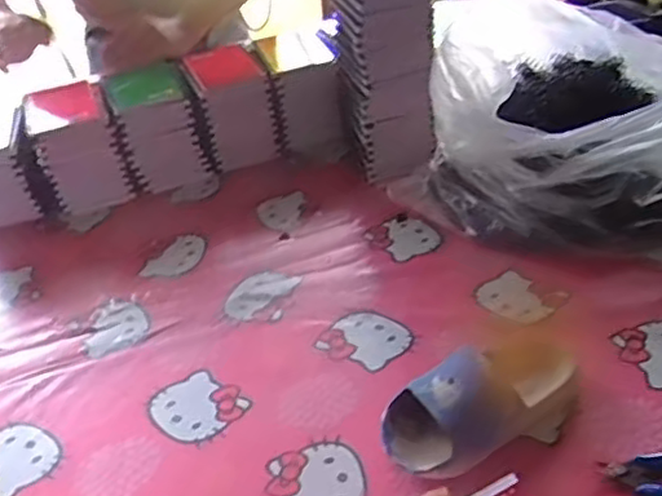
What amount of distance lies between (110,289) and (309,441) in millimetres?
322

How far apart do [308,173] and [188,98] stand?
174 millimetres

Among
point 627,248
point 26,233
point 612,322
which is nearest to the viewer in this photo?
point 612,322

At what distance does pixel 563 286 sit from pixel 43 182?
61.2cm

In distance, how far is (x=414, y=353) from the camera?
67.0 centimetres

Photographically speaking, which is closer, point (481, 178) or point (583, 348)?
point (583, 348)

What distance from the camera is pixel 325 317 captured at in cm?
72.8

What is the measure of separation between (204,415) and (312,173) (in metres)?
0.38

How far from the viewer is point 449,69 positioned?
81.5 cm

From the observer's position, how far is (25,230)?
92.7 centimetres

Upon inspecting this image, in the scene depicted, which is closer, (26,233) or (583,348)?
(583,348)

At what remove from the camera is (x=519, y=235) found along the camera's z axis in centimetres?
75.1

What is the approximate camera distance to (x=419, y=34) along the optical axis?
0.83m

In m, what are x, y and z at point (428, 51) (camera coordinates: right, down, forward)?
(0.110, -0.222, 0.845)

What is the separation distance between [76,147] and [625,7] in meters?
0.76

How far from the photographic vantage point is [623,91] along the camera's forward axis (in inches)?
34.75

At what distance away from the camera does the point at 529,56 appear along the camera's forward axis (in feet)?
3.04

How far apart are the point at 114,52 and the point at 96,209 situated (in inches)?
21.08

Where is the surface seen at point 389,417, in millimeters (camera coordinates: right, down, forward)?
(47, 135, 586)

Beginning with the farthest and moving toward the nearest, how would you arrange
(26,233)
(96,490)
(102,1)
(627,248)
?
(102,1), (26,233), (627,248), (96,490)

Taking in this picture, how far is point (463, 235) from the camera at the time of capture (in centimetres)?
78.9

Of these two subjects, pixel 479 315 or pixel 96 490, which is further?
pixel 479 315

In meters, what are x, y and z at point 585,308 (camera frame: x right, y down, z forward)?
(0.239, 0.056, 0.687)
